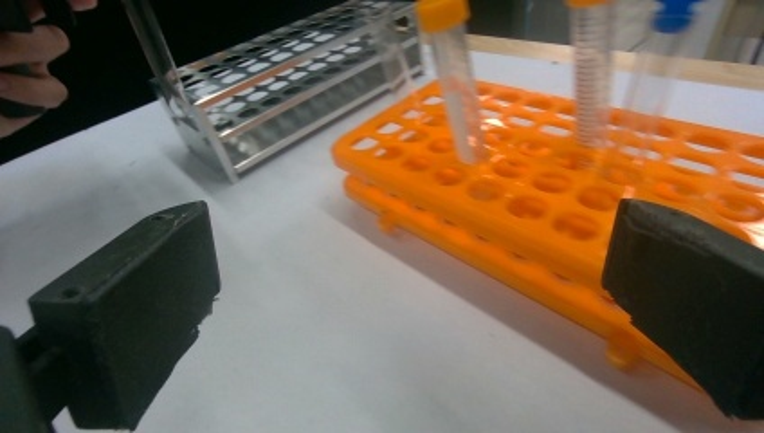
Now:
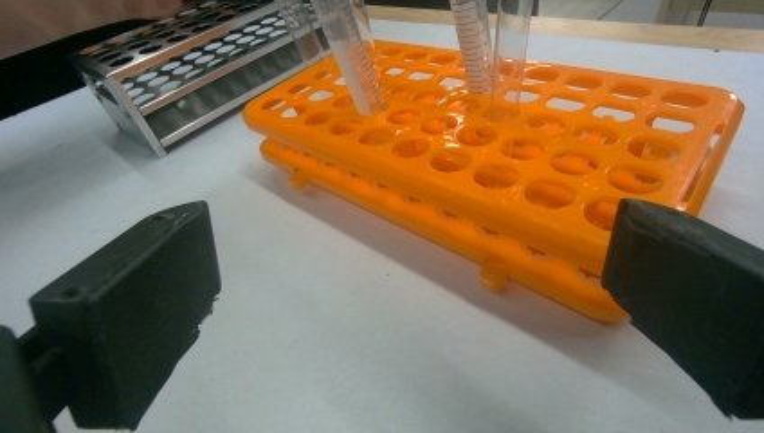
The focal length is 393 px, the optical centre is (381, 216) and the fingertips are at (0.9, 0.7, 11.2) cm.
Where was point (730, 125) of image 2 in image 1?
out of view
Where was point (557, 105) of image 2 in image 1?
[683, 167]
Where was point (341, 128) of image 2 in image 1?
[430, 172]
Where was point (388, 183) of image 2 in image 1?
[486, 235]
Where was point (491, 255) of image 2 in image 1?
[615, 328]
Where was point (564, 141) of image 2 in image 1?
[699, 209]
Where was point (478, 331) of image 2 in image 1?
[601, 410]
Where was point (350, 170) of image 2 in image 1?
[444, 217]
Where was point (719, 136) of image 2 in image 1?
out of view
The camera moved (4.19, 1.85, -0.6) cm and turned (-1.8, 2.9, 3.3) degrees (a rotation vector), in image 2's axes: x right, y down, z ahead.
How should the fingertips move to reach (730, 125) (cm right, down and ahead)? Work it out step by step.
Match in image 1: out of view, so can't triangulate
Depth by eye ≈ 16.2 cm
Right of the camera = (x − centre x) × depth / focal length = (730 − 381) × 16.2 / 393 = 14.4 cm
Down from the camera = (y − centre y) × depth / focal length = (125 − 216) × 16.2 / 393 = -3.8 cm
From the fingertips = (right, down, depth) − fingertips = (14.4, -3.8, 16.2) − (0.9, 0.7, 11.2) = (13.5, -4.5, 5.0) cm
Would closing now pinch that exact spot? no
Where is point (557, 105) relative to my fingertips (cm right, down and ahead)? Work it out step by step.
Match in image 1: (683, 167)
Lens distortion: small
With the camera's turn undone = (683, 167) rotated by (1.8, -2.9, -3.3) degrees = (650, 140)
Parallax in x = 650 − 557 = 93 px
Pixels from centre = 650 − 381 = 269 px
Depth = (focal length × move right − pixels from centre × move ahead) / parallax = (393 × 4.19 − 269 × (-0.6)) / 93 = (1646.67 − (-161.4)) / 93 = 1808.07 / 93 = 19.4 cm
Right of the camera = (x − centre x) × depth / focal length = (557 − 381) × 19.4 / 393 = 8.7 cm
Down from the camera = (y − centre y) × depth / focal length = (105 − 216) × 19.4 / 393 = -5.5 cm
From the fingertips = (right, down, depth) − fingertips = (8.7, -5.5, 19.4) − (0.9, 0.7, 11.2) = (7.8, -6.2, 8.2) cm
Would closing now pinch that exact spot? no
